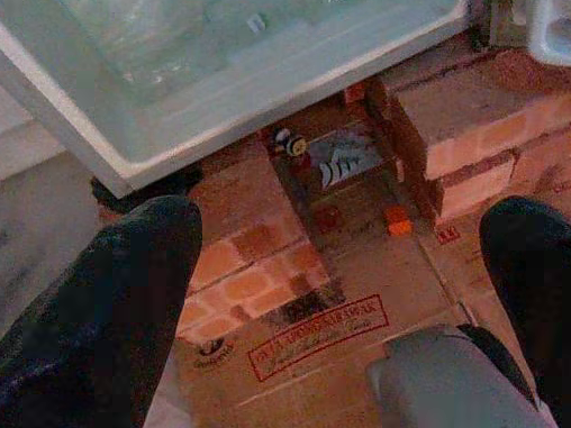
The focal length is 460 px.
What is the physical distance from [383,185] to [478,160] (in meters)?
0.188

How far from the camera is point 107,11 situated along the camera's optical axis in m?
0.460

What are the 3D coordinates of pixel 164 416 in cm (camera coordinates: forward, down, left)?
(58.9, 25.1, 15.0)

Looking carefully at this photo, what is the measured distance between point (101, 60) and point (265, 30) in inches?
7.01

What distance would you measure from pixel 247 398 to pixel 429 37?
465 mm

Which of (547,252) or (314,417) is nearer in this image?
(547,252)

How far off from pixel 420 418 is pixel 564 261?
172 millimetres

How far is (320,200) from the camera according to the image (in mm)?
687

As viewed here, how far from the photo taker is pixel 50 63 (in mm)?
385

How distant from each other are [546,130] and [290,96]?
0.940 ft

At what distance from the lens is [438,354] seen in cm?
25.0

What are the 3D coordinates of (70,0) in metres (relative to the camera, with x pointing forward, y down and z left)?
(0.442, -0.204, 0.205)

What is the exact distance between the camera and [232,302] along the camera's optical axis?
0.558m

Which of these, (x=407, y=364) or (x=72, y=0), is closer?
(x=407, y=364)

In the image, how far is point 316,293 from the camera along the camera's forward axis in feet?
2.003

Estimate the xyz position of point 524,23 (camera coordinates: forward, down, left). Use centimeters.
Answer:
(42.1, -18.4, -23.0)

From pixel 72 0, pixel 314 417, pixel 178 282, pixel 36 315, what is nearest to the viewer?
pixel 36 315

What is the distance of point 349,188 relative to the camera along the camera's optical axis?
684 millimetres

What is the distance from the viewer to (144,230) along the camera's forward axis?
7.9cm

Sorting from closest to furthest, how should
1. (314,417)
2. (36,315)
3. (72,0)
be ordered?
(36,315), (72,0), (314,417)

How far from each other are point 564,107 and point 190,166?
41.0 cm

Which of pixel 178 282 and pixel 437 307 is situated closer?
pixel 178 282

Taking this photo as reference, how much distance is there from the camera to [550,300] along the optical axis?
7.2cm
